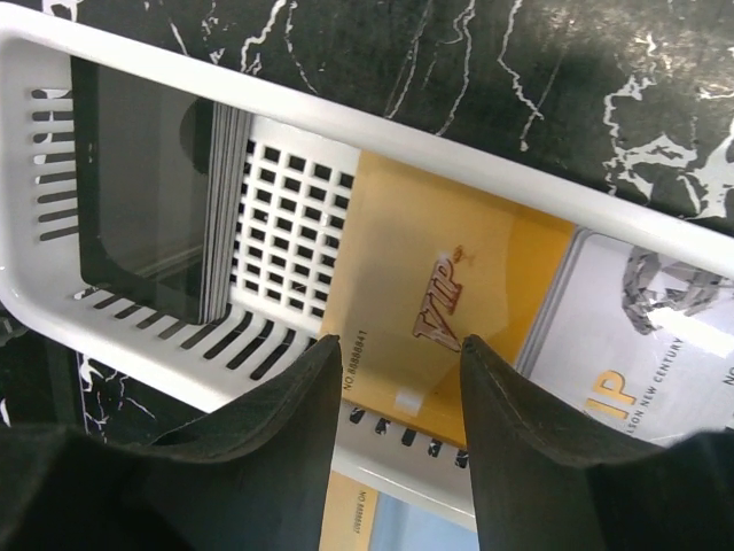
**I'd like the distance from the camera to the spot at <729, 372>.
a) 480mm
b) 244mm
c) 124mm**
c)

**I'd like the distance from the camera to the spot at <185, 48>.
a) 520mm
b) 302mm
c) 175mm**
c)

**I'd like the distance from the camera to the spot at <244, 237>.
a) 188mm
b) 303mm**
a)

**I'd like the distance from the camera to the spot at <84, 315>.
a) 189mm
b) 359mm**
a)

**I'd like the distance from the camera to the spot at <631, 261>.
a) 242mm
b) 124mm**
b)

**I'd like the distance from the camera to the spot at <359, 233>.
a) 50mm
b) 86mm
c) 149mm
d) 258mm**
c)

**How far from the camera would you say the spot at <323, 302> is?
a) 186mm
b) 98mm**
a)

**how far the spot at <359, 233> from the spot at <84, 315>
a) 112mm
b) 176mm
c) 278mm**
a)

